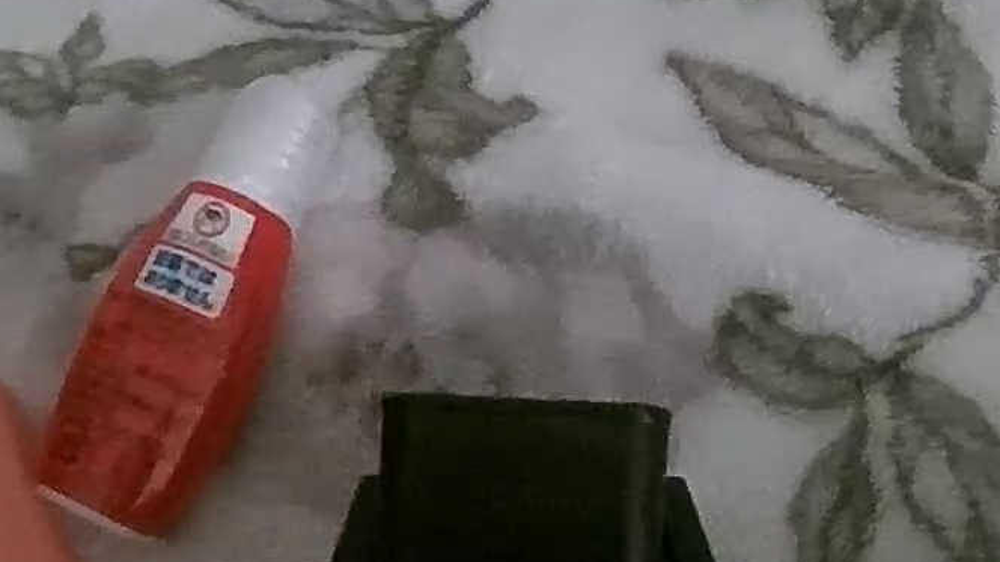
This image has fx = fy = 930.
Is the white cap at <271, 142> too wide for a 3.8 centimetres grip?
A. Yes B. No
B.
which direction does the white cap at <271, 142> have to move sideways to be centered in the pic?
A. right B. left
A.
